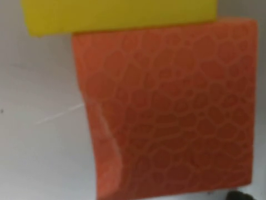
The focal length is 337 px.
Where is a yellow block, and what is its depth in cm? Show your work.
Position in the image: (121, 12)
Edges: (24, 16), (215, 16)
Size in the image = 215 - 24 = 191 px
Physical size ≈ 3.9 cm
Distance = focal length * physical size / size in the image = 337 * 3.9 / 191 = 6.9 cm
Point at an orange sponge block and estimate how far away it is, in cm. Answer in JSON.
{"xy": [171, 107], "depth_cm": 7.6}
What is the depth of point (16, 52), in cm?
9.1
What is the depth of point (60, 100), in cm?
9.6
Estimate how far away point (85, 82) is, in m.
0.072
